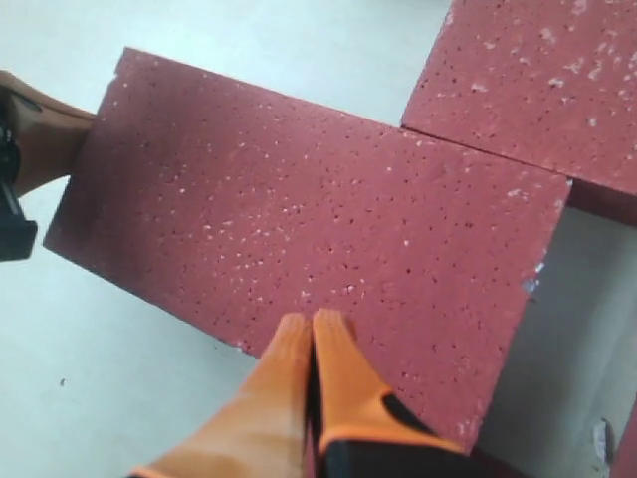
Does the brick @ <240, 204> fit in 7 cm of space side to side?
no

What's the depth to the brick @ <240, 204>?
Somewhere near 8.8 in.

